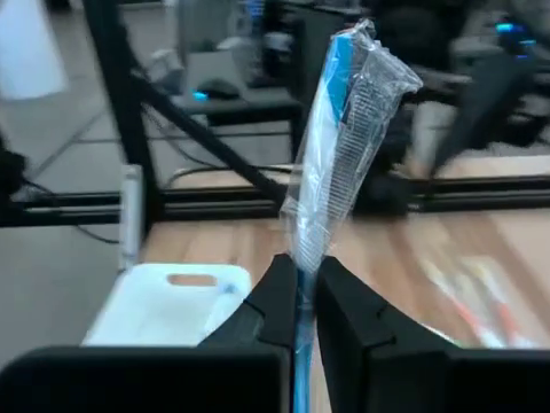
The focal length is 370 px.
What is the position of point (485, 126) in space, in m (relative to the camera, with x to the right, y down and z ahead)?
(0.114, -0.043, 0.202)

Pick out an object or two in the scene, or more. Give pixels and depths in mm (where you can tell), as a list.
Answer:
- white bin [162,304]: 425 mm
- blue toothbrush [345,137]

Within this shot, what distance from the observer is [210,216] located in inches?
23.97

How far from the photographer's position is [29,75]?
141.82 inches

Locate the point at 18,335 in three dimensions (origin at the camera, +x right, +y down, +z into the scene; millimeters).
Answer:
(-986, 496, 1403)

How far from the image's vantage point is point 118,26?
449 mm

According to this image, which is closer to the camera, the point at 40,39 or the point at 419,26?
the point at 419,26

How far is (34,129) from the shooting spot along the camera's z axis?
10.489 ft

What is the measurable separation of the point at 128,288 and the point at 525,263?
1.652 ft

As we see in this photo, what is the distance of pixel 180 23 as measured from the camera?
9.954ft

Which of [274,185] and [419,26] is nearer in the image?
[419,26]

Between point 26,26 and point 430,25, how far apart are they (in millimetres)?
4273

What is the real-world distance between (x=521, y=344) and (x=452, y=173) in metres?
0.364

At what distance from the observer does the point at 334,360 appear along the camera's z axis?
7.8 cm

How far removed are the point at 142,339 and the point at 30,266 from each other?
166.8 centimetres

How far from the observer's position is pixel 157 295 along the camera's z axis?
1.364 feet

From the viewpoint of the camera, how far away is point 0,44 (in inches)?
132.83

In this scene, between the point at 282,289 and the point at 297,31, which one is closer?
the point at 282,289
